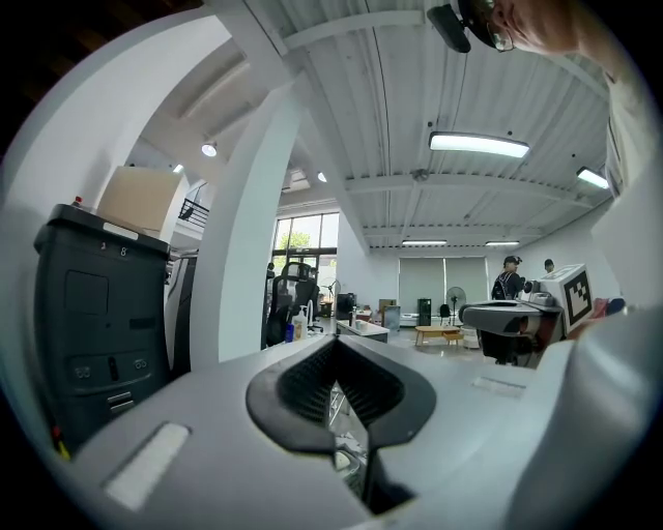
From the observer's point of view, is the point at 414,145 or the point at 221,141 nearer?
the point at 414,145

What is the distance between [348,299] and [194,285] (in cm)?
452.9

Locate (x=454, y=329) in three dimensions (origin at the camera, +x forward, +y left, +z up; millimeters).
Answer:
(2618, -2492, -1394)

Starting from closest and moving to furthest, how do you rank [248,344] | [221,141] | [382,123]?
[248,344], [382,123], [221,141]

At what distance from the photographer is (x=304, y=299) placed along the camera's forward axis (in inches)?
58.17

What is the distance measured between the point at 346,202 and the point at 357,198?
40.5 cm

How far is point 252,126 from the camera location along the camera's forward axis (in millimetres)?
648

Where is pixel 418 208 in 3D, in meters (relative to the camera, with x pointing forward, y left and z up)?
(2.810, -1.681, 1.075)

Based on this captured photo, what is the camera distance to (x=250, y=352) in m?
0.522

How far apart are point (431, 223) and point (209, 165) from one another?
6991 mm

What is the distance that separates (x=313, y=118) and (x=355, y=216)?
1.943 metres

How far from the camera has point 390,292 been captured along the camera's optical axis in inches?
197.86

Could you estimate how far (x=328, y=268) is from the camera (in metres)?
6.043

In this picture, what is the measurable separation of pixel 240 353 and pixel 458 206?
3719mm

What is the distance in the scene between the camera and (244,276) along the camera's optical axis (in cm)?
52.5

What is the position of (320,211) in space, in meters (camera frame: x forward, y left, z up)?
(6.421, 0.544, 2.151)

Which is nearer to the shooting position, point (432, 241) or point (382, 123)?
point (382, 123)

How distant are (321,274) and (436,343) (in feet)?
14.535

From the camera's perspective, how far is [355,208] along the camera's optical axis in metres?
2.927

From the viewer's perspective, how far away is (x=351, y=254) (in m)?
5.625

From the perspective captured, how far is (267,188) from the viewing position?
0.623 metres

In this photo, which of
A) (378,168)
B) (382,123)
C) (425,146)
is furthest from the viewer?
(378,168)

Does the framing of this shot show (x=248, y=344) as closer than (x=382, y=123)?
Yes
